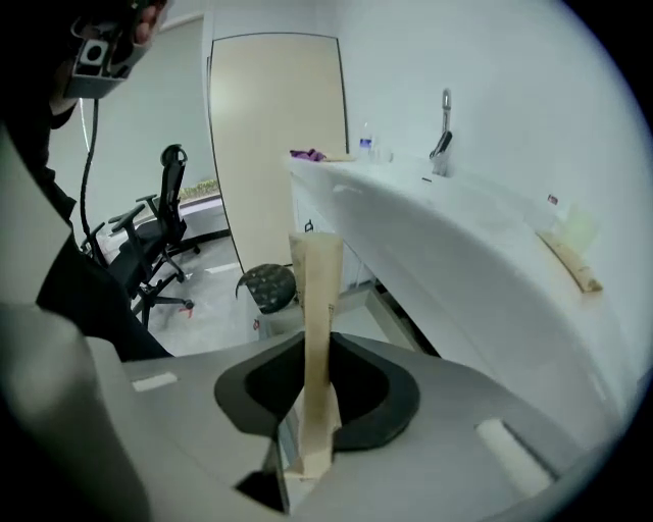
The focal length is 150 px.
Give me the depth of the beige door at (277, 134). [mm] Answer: 801 millimetres
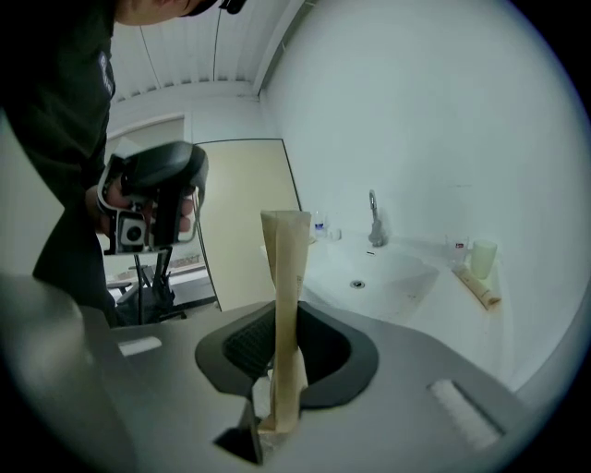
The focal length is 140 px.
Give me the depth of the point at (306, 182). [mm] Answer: 1153 millimetres
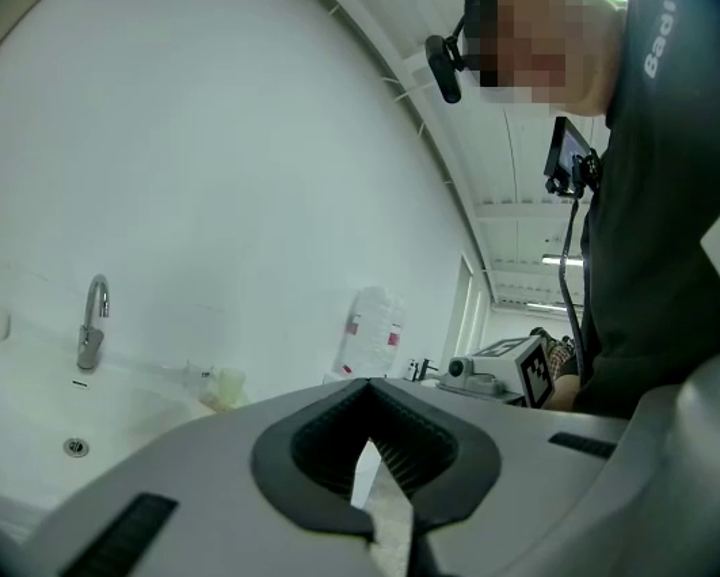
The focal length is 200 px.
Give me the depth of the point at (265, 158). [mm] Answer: 653 millimetres
